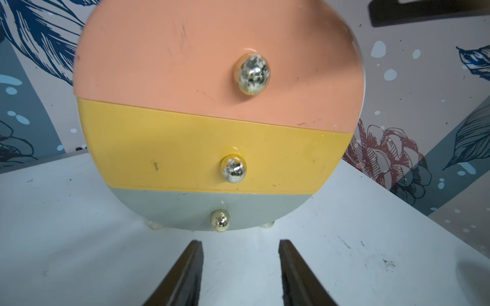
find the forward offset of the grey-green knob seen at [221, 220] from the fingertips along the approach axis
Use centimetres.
5.9
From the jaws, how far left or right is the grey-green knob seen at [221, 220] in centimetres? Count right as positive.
-2.0
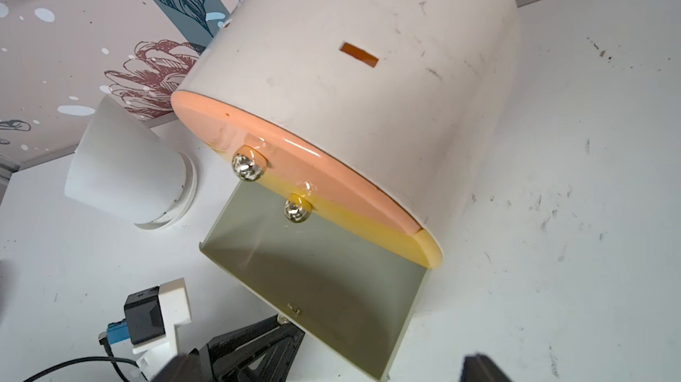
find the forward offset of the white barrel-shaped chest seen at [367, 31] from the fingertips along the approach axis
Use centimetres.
16.0
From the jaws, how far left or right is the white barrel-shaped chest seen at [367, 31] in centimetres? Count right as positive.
2.2
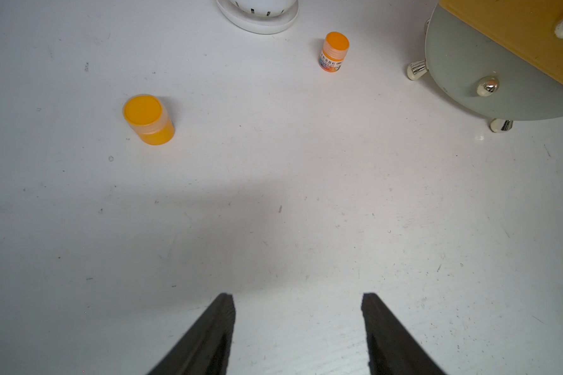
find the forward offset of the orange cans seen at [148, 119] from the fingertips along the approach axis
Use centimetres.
13.1
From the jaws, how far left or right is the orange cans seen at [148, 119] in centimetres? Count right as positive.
-13.4
